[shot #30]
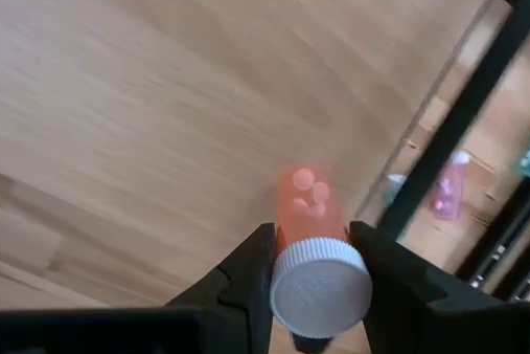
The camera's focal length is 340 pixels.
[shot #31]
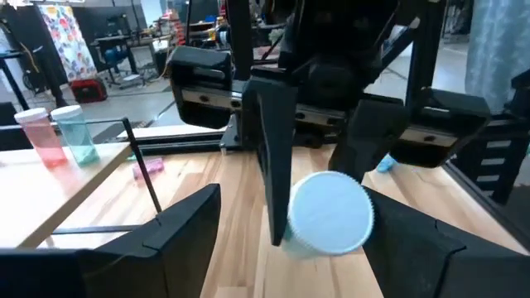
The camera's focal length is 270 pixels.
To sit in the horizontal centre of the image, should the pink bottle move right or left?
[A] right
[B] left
A
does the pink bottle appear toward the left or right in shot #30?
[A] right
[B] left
A
